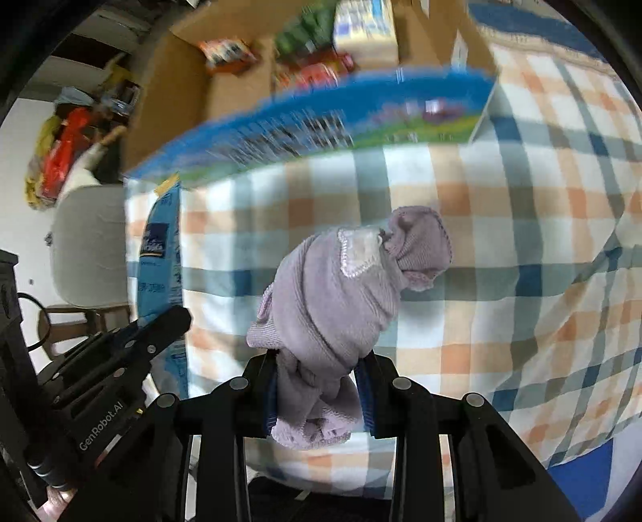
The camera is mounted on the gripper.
What's the distance from my viewpoint to the spot at (340, 254)?
Options: 9.1 cm | 2.0 cm | 3.3 cm | 5.4 cm
9.1 cm
What's the distance to the spot at (209, 209) from the camera position?
Options: 26.6 cm | 14.9 cm
26.6 cm
What distance separates the spot at (428, 335) from the spot at (209, 209)?
Options: 26.9 cm | 16.0 cm | 45.2 cm
26.9 cm
Which is at a greater distance from the camera, the spot at (296, 64) or the spot at (412, 228)?
Options: the spot at (296, 64) | the spot at (412, 228)
the spot at (296, 64)
How far away does the spot at (371, 312) sit from the point where this was shot?
Options: 8.6 cm | 15.3 cm | 27.2 cm | 4.9 cm
8.6 cm
Checking: how far is the spot at (428, 335) from my camera right now?
Options: 9.7 cm | 19.8 cm | 40.5 cm | 4.7 cm
19.8 cm
What distance is the spot at (241, 413) from the camera at?
Options: 12.2 cm | 6.7 cm
6.7 cm
